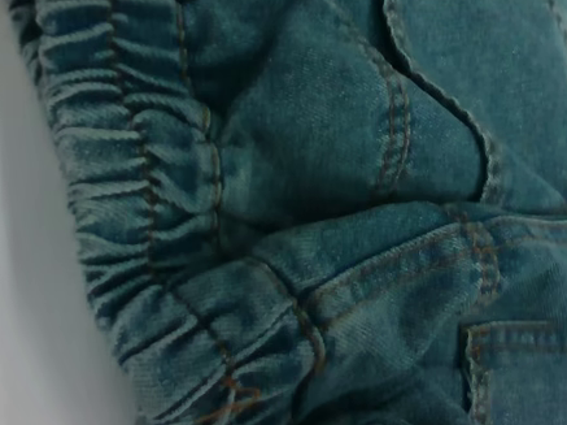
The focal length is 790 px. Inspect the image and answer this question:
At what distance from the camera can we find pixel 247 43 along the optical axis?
0.214 meters

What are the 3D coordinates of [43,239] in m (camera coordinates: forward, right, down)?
(0.183, -0.056, 0.006)

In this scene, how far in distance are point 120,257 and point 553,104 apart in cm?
19.4

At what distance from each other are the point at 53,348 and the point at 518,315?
152 millimetres

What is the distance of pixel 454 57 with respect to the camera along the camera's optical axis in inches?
11.12

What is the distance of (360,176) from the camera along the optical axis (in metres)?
0.233

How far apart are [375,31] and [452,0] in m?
0.042

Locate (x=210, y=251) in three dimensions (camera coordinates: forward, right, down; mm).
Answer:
(201, -19, 10)

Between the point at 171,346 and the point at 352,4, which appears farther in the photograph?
the point at 352,4

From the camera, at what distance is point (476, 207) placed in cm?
25.7

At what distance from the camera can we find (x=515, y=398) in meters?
0.257

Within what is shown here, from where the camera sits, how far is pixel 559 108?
310 mm

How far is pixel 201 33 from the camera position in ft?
0.674

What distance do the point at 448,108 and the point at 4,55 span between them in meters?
0.147

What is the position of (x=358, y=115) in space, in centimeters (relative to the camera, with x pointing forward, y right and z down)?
(23.2, 2.2, -2.9)

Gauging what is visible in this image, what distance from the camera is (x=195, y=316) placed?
0.187 meters

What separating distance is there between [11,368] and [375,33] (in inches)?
6.18

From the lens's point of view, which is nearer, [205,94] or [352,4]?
[205,94]

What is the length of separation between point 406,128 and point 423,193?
22mm

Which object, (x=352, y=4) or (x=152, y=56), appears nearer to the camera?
(x=152, y=56)

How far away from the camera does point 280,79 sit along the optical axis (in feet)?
0.714
